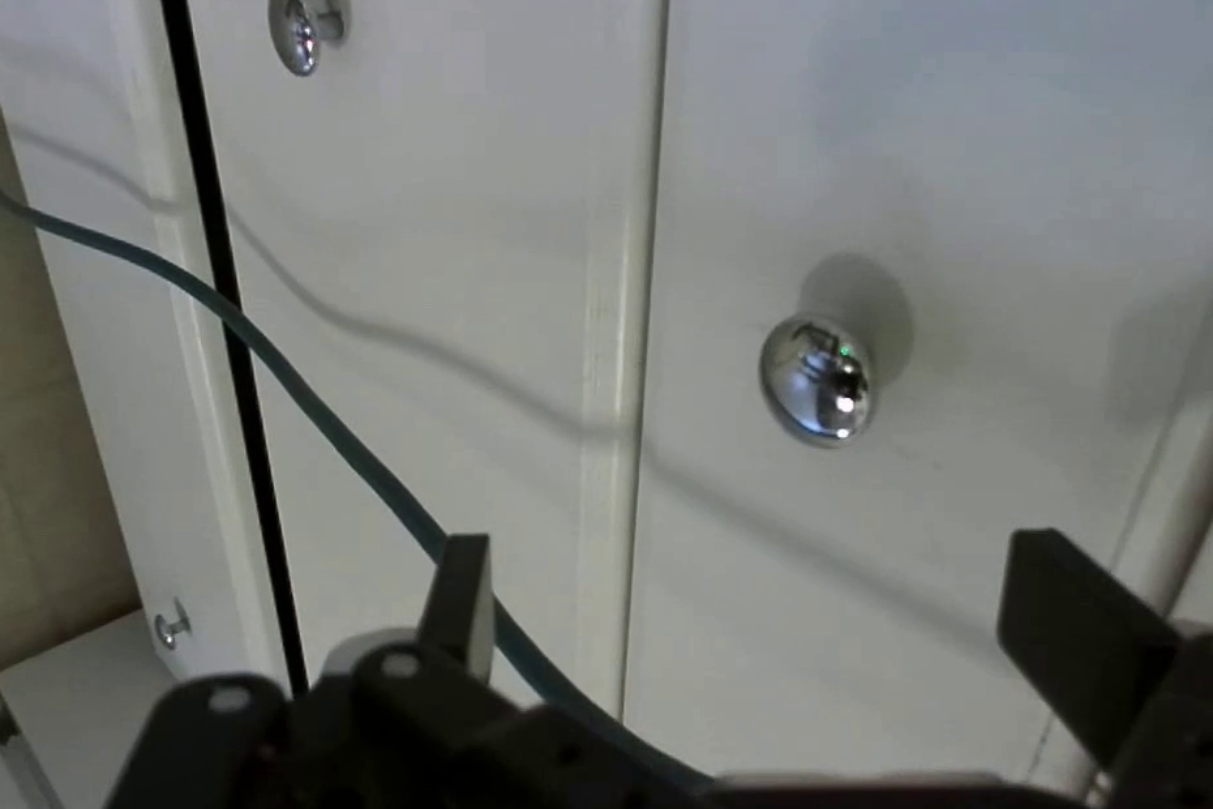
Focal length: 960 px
the round knob aperture needed:
0.027 m.
